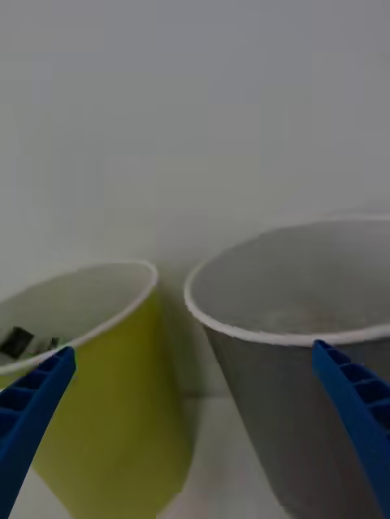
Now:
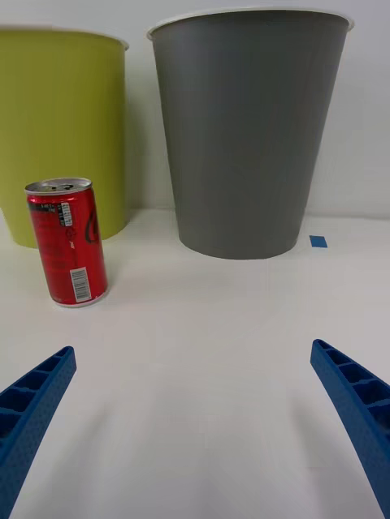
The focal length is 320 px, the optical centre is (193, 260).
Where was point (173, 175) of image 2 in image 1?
[250, 435]
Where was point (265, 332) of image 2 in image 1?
out of view
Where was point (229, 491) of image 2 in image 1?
out of view
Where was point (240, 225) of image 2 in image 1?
out of view
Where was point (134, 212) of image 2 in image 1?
[196, 409]
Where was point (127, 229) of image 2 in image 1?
[196, 458]
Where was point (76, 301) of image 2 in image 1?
out of view
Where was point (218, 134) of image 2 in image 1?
[316, 439]
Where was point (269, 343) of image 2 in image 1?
out of view
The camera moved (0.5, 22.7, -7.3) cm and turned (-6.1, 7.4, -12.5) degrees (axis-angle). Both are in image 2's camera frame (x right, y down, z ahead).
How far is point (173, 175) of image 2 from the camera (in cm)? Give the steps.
Match in image 1: (250, 435)
Lens distortion: small
With the camera's turn undone = (250, 435) rotated by (6.1, -7.4, 12.5) degrees = (173, 395)
Shift in y = 395 − 175 = 220 px
Pixels from centre = 395 − 260 = 135 px
Depth = (focal length × move down − pixels from centre × move ahead) ÷ shift = (320 × 22.7 − 135 × (-7.3)) ÷ 220 = (7264 − (-985.5)) ÷ 220 = 8249.5 ÷ 220 = 37.5 cm
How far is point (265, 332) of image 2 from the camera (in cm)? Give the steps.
Match in image 1: out of view, so can't triangulate
Estimated depth ≈ 25.3 cm
